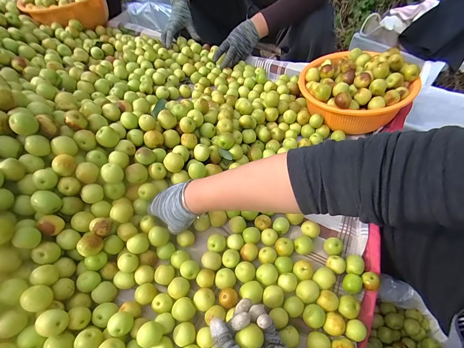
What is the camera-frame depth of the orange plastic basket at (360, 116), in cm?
60.1
